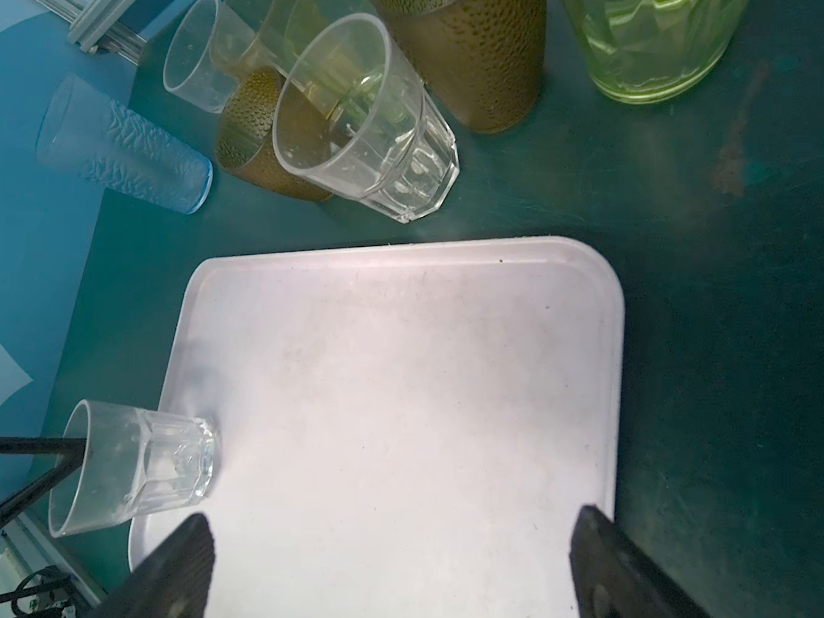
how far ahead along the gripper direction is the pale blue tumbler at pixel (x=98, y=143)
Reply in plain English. 33.1 cm ahead.
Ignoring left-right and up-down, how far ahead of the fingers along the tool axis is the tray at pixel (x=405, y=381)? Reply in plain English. About 13.9 cm.
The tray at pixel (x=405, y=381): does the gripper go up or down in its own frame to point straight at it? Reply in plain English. You'd move down.
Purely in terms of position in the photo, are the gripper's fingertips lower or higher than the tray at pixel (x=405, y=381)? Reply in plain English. The gripper's fingertips are lower in the photo.
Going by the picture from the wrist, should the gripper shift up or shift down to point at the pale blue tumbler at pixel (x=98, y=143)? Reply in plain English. Go up.
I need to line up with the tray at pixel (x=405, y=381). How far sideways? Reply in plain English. 1.8 cm right.
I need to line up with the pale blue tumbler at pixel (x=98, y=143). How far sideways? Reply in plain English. About 24.9 cm left, I think.
